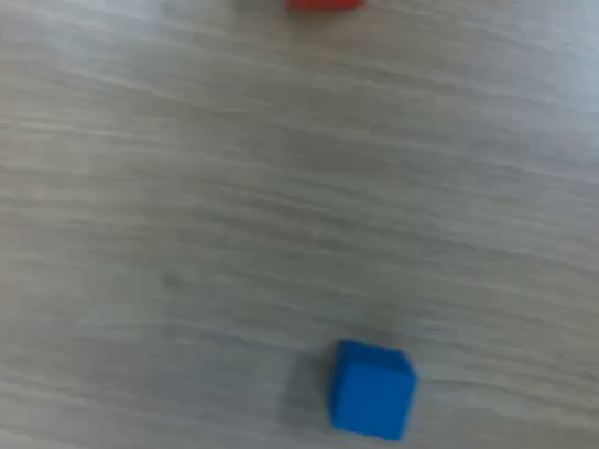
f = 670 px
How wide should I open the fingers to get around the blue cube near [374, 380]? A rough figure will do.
Approximately 3 centimetres.
